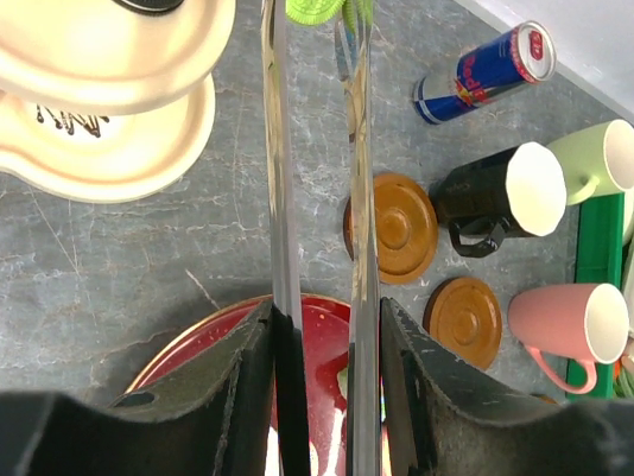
Would you say the tiered stand at pixel [68, 49] is behind the surface at [160, 351], depth-wise, from the camera's view? Answer in JSON.
=> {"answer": false}
Camera distance of the surface at [177, 118], in mm? Roughly is fine. Answer in JSON.
=> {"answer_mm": 359}
what depth is the surface at [538, 11] at
(in mm) Roughly is fine. Answer in JSON.
=> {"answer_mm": 574}
For this image, is the surface at [411, 170] less than 800 mm away from the camera? Answer in JSON.
=> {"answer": true}
Please report the distance between the lens and the surface at [67, 152]. (in mm) Roughly is fine. Answer in JSON.
=> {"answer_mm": 323}
